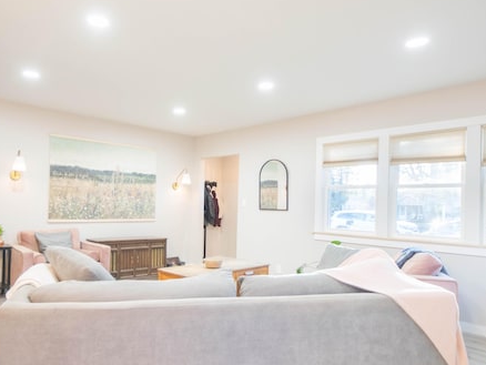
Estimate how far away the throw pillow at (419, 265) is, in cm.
318.4
